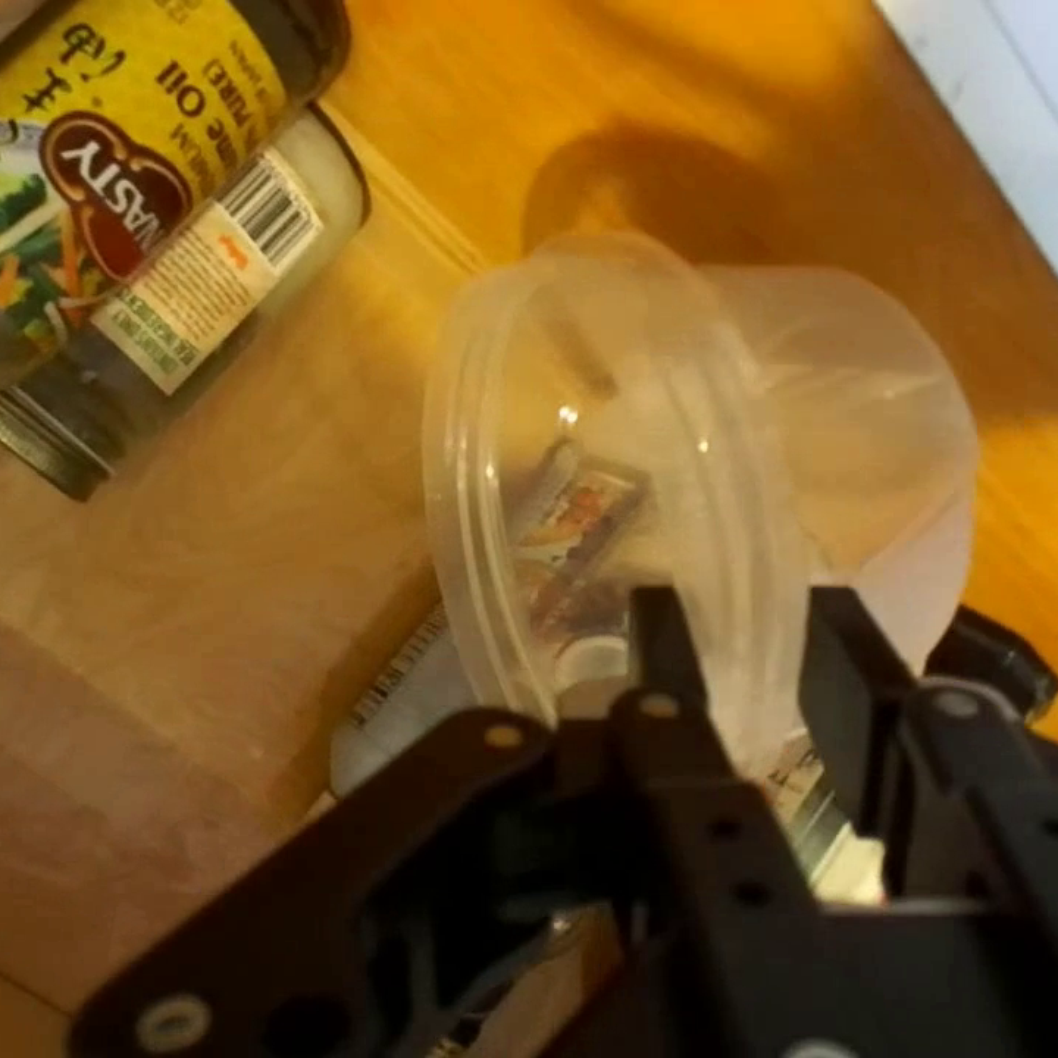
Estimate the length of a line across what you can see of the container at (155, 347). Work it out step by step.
Actual size ≈ 13.8 cm
Edges: (16, 454), (359, 170)
Apparent size = √((359 - 16)² + (454 - 170)²) = 445 px
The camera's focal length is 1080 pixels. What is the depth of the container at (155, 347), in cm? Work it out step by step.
Distance = focal length × actual size / apparent size = 1080 × 13.8 / 445 = 33.5 cm
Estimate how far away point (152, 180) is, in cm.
25.4
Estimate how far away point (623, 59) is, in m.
0.224
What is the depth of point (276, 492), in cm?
40.9
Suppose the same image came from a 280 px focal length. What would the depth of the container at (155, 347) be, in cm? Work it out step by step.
Distance = focal length × actual size / apparent size = 280 × 13.8 / 445 = 8.7 cm
